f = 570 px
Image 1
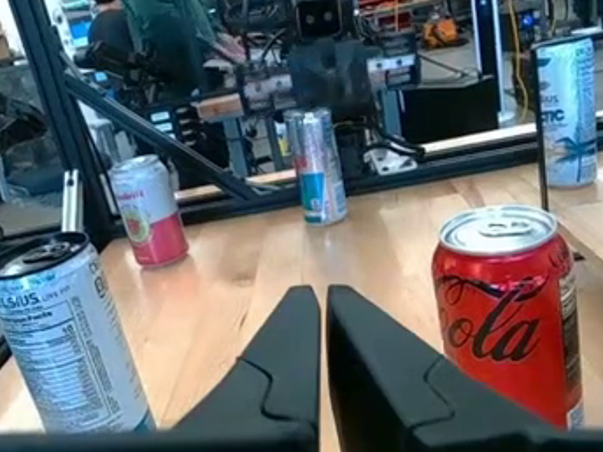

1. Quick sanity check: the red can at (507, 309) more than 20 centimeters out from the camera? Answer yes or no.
yes
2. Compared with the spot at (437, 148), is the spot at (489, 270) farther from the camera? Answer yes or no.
no
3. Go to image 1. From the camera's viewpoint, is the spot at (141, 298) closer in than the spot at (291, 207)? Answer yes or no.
yes
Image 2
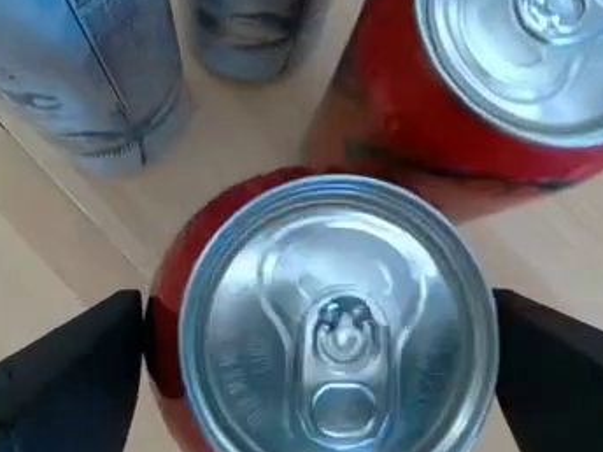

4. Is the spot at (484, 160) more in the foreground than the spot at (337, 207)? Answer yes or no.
no
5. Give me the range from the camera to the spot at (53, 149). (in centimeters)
around 22.2 centimeters
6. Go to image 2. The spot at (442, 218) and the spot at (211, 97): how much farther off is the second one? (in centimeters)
around 13.8 centimeters
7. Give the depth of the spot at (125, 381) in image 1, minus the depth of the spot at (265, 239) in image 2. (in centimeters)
21.1 centimeters
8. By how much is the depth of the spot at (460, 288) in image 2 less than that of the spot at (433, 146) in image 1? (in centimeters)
76.3 centimeters
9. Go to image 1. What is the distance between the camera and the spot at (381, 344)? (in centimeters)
around 8.1 centimeters
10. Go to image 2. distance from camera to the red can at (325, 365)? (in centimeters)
around 8.8 centimeters
